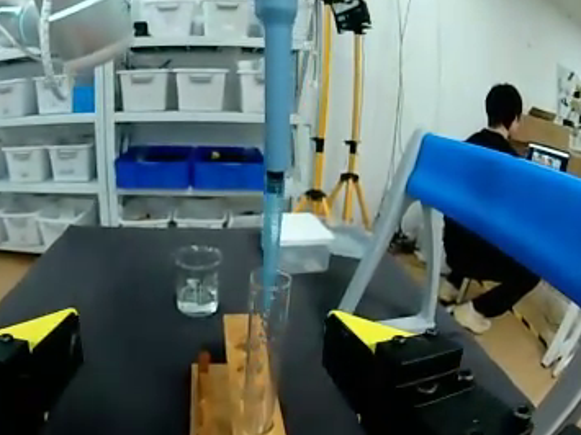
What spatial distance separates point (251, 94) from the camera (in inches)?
69.15

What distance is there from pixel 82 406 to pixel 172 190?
5.378 ft

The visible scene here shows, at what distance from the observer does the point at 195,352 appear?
15.09 inches

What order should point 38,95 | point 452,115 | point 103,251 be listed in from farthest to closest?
point 452,115, point 38,95, point 103,251

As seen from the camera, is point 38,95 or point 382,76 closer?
point 38,95

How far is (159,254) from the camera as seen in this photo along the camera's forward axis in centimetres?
61.2

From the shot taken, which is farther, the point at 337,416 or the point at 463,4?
the point at 463,4

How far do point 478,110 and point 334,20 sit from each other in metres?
1.664

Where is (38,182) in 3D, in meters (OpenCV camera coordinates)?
(-1.490, -0.199, 1.661)

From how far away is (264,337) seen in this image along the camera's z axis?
170 millimetres

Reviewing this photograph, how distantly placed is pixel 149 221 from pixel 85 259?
1.443m

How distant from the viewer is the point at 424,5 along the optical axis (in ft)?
7.663

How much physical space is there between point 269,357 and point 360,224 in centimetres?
259.1

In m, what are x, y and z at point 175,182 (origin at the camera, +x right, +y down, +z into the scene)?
(-0.613, -0.189, 1.780)

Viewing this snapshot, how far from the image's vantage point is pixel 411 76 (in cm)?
249.1

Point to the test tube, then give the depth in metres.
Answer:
(262,360), 0.177 metres

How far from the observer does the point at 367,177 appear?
265.3cm

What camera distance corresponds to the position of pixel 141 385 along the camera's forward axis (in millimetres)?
314
